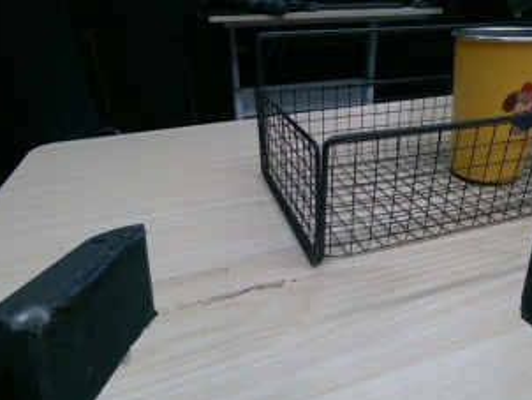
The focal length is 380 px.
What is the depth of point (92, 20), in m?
1.350
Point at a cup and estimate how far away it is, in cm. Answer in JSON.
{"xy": [509, 57], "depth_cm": 26.5}
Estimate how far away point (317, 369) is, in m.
0.172
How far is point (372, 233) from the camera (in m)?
0.264
